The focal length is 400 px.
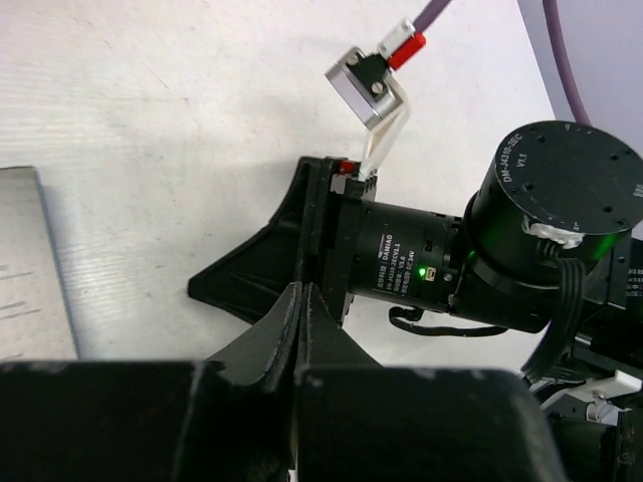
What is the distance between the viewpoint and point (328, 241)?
21.3 centimetres

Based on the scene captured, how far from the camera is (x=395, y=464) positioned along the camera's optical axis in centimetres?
2.9

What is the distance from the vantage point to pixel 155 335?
0.852ft

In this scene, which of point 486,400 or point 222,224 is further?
point 222,224

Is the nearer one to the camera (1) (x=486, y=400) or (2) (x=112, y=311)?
(1) (x=486, y=400)

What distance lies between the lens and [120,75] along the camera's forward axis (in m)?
0.284

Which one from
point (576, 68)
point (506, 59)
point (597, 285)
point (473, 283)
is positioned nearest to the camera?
point (597, 285)

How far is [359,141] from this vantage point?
0.391 metres

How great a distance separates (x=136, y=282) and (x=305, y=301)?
18.2 cm

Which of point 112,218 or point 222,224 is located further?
point 222,224

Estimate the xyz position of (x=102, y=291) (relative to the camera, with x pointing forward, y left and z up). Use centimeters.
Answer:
(25.0, 13.8, -2.9)

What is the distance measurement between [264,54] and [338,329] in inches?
12.84

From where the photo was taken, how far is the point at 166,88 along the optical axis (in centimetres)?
30.0

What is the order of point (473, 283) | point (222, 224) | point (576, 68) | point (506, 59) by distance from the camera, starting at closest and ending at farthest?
point (473, 283), point (222, 224), point (506, 59), point (576, 68)

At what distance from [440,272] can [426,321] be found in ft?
0.631

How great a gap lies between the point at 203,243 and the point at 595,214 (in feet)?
0.778

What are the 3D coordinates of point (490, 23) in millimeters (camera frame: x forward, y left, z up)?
(573, -251, 326)

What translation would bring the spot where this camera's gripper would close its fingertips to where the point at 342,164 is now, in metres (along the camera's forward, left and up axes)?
(0.056, -0.017, 0.059)

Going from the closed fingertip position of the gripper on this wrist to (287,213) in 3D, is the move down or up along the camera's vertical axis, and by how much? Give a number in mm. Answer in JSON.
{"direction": "up", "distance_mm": 35}

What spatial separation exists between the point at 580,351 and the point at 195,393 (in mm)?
200

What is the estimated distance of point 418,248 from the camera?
0.206 m

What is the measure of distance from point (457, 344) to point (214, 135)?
0.996ft

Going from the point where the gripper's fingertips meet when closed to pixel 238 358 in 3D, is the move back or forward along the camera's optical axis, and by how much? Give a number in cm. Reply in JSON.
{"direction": "back", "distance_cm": 7.1}

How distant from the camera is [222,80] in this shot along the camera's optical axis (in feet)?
1.071

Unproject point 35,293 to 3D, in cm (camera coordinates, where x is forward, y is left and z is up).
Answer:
(20.4, 14.8, -2.5)

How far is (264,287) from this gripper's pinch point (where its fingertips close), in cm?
8.9

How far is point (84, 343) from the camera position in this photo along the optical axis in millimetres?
238
